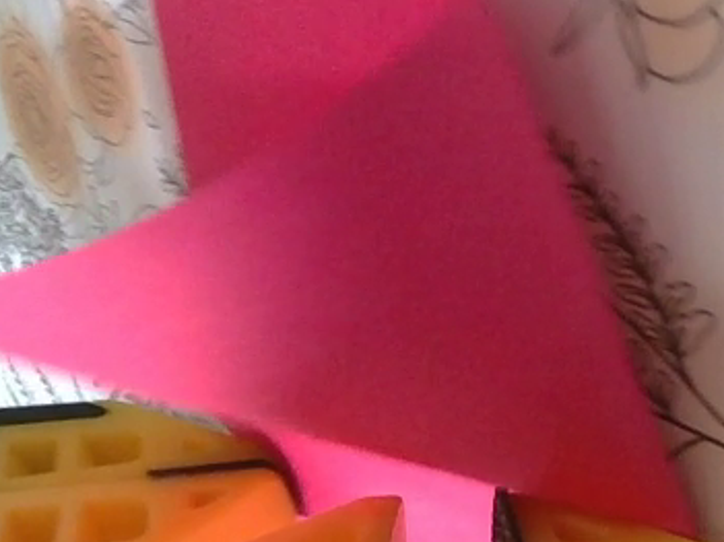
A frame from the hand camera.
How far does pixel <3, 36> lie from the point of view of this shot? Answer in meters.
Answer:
approx. 0.188 m
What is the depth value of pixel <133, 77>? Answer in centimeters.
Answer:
approx. 14.3 cm
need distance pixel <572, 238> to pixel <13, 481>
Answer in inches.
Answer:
approx. 4.2 in
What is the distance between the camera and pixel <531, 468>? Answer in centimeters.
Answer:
approx. 8.5 cm
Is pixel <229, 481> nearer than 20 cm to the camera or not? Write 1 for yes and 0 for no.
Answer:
1
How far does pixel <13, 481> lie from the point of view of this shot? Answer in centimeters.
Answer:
approx. 14.0 cm
